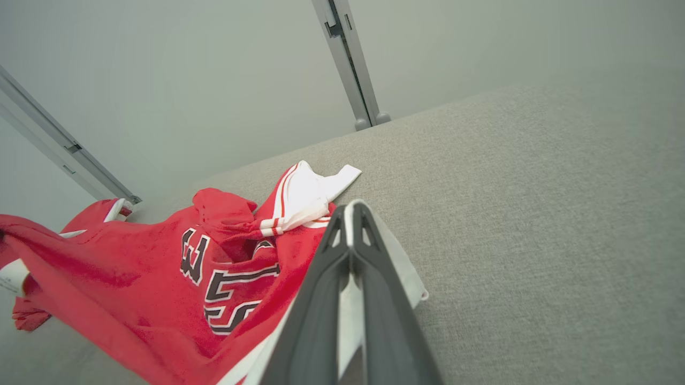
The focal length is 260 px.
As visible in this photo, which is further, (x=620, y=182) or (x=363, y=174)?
(x=363, y=174)

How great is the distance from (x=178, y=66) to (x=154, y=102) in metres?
0.159

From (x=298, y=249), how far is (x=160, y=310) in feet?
0.421

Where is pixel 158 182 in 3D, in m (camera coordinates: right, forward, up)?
(-0.703, 1.001, 0.038)

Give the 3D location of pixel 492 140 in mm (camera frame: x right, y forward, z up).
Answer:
(170, 295, 58)

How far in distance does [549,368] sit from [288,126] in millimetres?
795

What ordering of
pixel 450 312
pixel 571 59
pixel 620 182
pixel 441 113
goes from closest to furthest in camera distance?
1. pixel 450 312
2. pixel 620 182
3. pixel 441 113
4. pixel 571 59

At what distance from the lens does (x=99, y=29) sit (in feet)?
2.211

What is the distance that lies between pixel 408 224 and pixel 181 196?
44.6 centimetres

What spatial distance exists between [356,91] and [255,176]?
43.5cm

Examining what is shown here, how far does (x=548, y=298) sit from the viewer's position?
16.6 cm

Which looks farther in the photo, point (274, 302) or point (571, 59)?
point (571, 59)

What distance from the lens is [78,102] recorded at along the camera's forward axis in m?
0.810

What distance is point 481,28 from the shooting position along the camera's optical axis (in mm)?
614

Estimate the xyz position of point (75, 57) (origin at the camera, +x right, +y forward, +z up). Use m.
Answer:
(-0.771, 0.722, 0.390)

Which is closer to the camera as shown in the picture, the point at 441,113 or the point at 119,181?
the point at 441,113

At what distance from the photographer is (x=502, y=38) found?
62.2 centimetres

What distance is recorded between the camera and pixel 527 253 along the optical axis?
0.624ft

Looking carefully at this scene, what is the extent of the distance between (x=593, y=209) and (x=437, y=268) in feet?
0.420

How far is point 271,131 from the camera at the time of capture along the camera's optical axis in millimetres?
834

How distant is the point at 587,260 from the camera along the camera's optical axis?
0.174 metres

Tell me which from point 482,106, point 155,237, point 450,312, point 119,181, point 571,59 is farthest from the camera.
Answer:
point 119,181

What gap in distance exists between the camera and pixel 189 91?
77.1 cm
